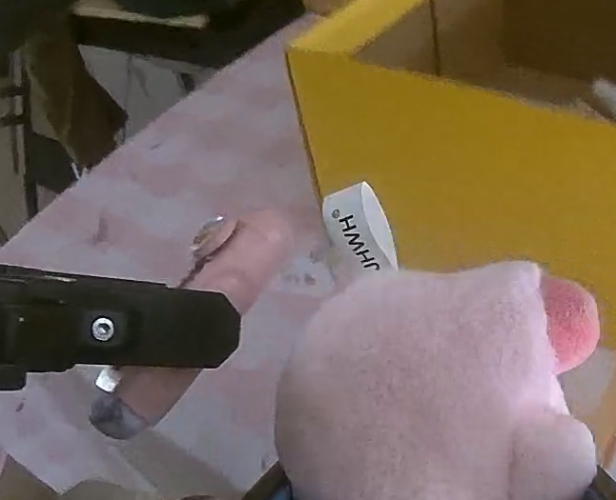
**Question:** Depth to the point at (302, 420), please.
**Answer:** 11.9 centimeters

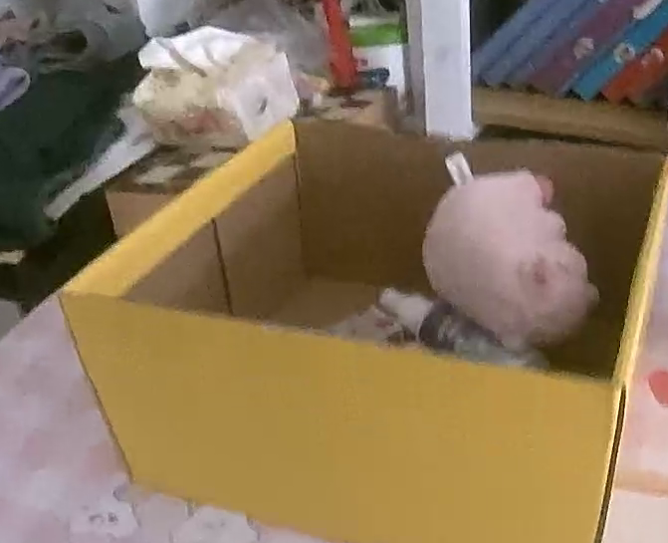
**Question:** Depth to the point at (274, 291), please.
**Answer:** 48.8 centimeters

